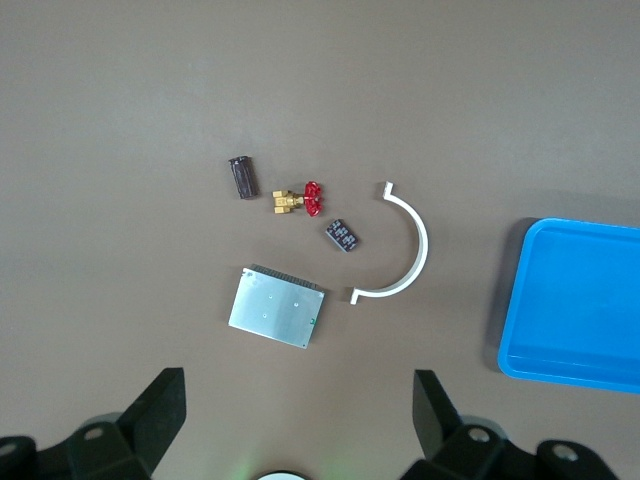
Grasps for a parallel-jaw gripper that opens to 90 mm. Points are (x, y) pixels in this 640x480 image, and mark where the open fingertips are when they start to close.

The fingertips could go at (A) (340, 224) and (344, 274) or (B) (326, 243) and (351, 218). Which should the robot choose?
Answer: B

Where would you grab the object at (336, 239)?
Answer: [[330, 244], [353, 223]]

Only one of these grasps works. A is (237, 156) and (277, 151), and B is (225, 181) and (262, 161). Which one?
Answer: B

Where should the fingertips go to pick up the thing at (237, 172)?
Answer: [[231, 181], [259, 173]]

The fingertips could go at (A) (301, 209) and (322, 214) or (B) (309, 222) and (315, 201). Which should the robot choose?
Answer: A

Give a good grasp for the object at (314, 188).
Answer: [[298, 197], [327, 197]]

